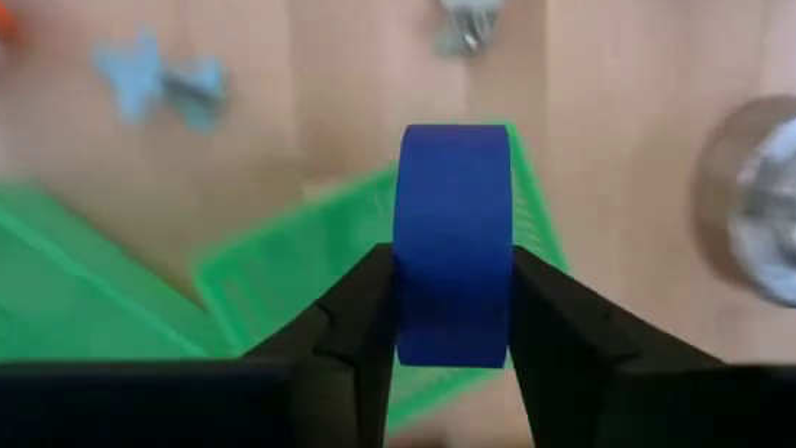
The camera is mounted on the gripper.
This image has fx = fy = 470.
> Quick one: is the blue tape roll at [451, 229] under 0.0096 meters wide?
no
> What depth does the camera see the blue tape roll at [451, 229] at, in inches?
3.7 inches
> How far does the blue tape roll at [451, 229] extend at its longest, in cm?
5.4 centimeters
